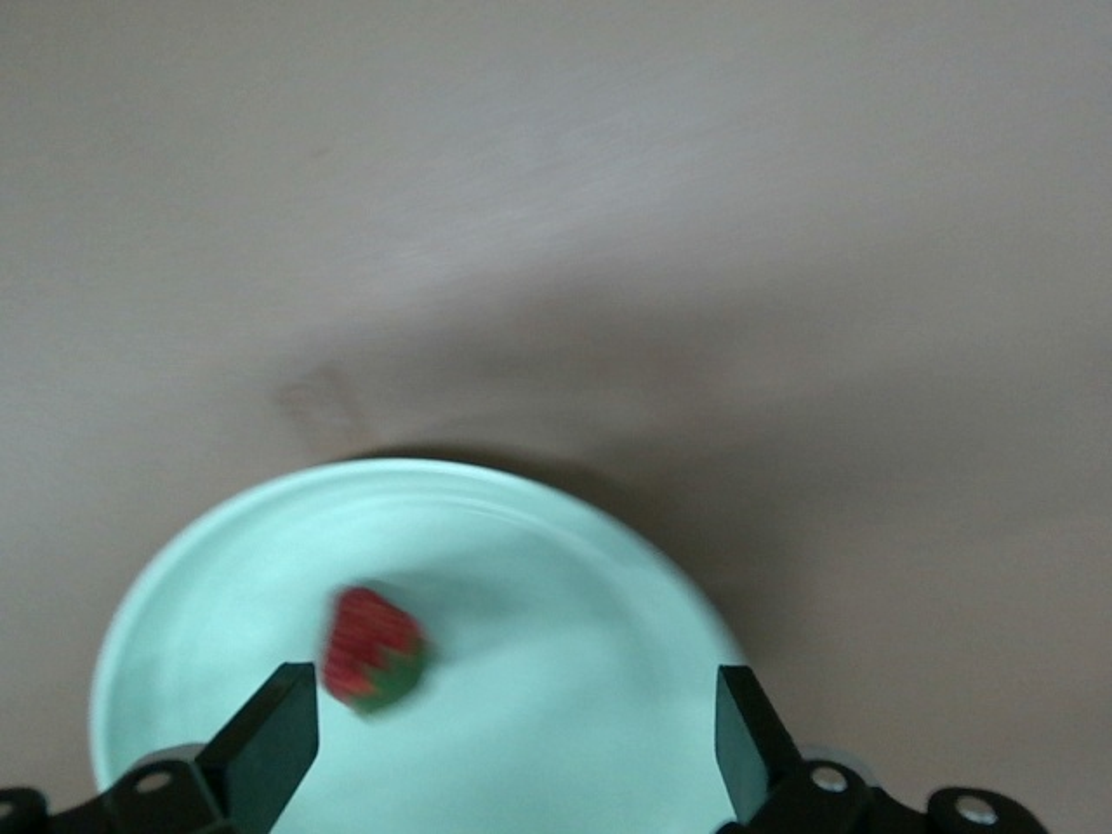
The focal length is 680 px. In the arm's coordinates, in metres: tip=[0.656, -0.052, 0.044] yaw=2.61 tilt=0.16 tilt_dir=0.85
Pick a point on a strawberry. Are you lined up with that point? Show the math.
Strawberry: at (374, 647)
Going straight down, the gripper lands at: (532, 587)
Gap right in the image ≈ -0.043 m
Gap up in the image ≈ -0.007 m
Image right, in the arm's axes = (cos(yaw), sin(yaw)) = (cos(2.61), sin(2.61)) = (-0.862, 0.507)
Image up, in the arm's axes = (-sin(yaw), cos(yaw)) = (-0.507, -0.862)
Move = gap right × image right + gap up × image up = -0.043 × (-0.862, 0.507) + (-0.007) × (-0.507, -0.862) = (0.041, -0.016) m
New position = tip + move = (0.656, -0.052) + (0.041, -0.016) = (0.697, -0.068) m
Distance to move = √(0.041² + (-0.016)²) = 0.044 m
Lined up (within 0.02 m)? 0.044 ≥ 0.02, so no
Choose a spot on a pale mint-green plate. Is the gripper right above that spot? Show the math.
Pale mint-green plate: at (574, 589)
Going straight down, the gripper lands at: (532, 587)
Gap right in the image ≈ 0.013 m
Gap up in the image ≈ 0.000 m
Image right, in the arm's axes = (cos(yaw), sin(yaw)) = (cos(2.61), sin(2.61)) = (-0.862, 0.507)
Image up, in the arm's axes = (-sin(yaw), cos(yaw)) = (-0.507, -0.862)
Move = gap right × image right + gap up × image up = 0.013 × (-0.862, 0.507) + 0.000 × (-0.507, -0.862) = (-0.011, 0.007) m
New position = tip + move = (0.656, -0.052) + (-0.011, 0.007) = (0.645, -0.045) m
Distance to move = √((-0.011)² + 0.007²) = 0.013 m
Lined up (within 0.02 m)? 0.013 < 0.02, so yes
